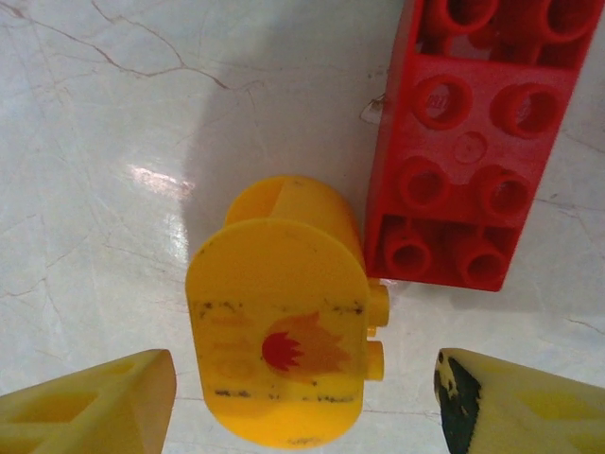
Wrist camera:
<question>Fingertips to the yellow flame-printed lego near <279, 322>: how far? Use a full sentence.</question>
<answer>The yellow flame-printed lego near <279, 322> is located 2.1 cm from the end effector's fingertips.</answer>
